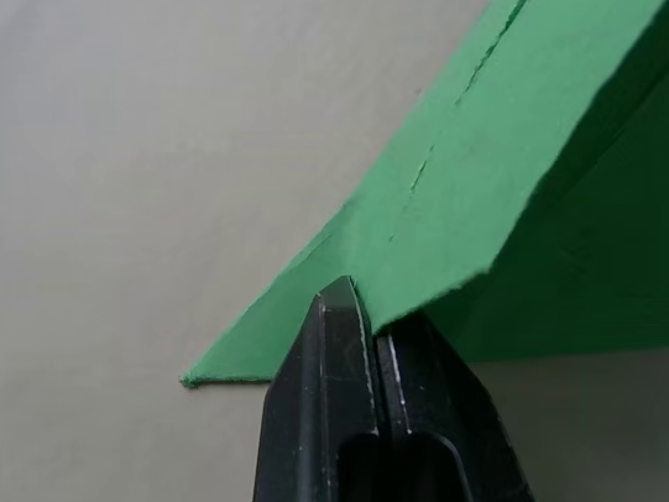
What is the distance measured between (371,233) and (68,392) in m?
0.079

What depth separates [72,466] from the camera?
0.343 ft

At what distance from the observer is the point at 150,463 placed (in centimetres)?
10.3

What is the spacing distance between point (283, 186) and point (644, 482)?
98mm

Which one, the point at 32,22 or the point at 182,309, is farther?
the point at 32,22

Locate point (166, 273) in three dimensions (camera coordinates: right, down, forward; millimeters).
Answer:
(-41, 5, 116)

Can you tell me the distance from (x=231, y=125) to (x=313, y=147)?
0.023 meters

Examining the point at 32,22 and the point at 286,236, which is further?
the point at 32,22

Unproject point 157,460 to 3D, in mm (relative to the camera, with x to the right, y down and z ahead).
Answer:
(-38, 46, 103)

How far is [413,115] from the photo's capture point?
12.2 centimetres

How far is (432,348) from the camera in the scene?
70mm

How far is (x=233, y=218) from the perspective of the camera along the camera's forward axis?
0.119 meters

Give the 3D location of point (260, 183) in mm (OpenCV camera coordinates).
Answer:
(-18, -17, 121)

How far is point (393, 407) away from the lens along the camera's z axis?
0.200 ft

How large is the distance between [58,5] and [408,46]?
0.352 ft

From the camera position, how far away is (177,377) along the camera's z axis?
108 mm

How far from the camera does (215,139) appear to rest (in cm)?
12.7

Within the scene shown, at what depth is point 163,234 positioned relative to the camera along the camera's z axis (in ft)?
0.393

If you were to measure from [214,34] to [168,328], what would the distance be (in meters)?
0.083

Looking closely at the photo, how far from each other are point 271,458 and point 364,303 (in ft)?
0.114
